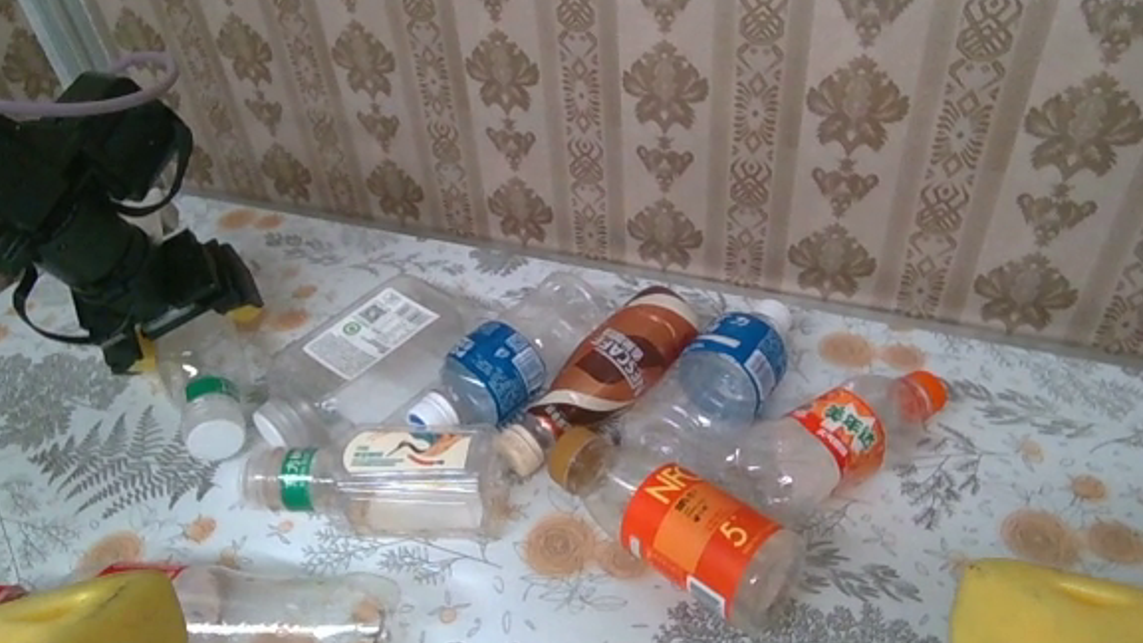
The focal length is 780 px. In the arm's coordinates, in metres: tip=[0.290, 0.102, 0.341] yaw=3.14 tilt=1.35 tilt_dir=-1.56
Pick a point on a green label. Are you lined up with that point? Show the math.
Green label: at (298, 461)
Where the gripper would land if it went straight down: below the picture
Gap right in the picture ≈ -0.184 m
Gap up in the picture ≈ 0.274 m
Picture right, in the arm's axes = (cos(yaw), sin(yaw)) = (cos(3.14), sin(3.14)) = (-1.000, 0.002)
Picture up, in the arm's axes = (-sin(yaw), cos(yaw)) = (-0.002, -1.000)
Move = gap right · picture right + gap up · picture up = -0.184 · (-1.000, 0.002) + 0.274 · (-0.002, -1.000) = (0.183, -0.274) m
Target = tip + move = (0.290, 0.102) + (0.183, -0.274) = (0.473, -0.172) m
Length of the move = √(0.183² + (-0.274)²) = 0.329 m
Lined up (within 0.02 m)? 0.329 ≥ 0.02, so no
